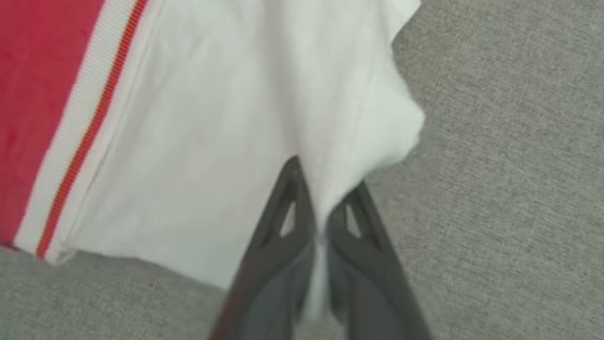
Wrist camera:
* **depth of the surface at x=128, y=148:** 14.2 centimetres
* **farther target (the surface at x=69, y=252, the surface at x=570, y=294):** the surface at x=570, y=294
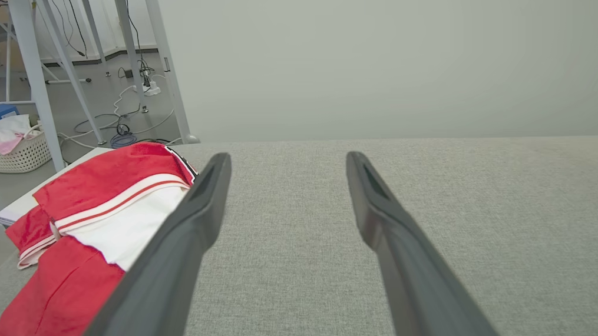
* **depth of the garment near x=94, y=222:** 28.1 centimetres
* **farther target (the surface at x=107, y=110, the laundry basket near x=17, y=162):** the surface at x=107, y=110
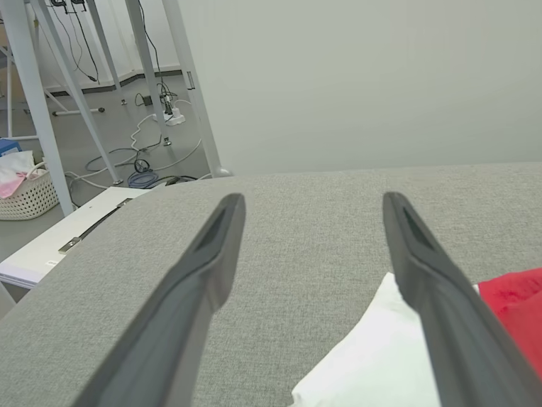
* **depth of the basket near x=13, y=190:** 118.3 centimetres
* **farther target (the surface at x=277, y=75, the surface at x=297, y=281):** the surface at x=277, y=75
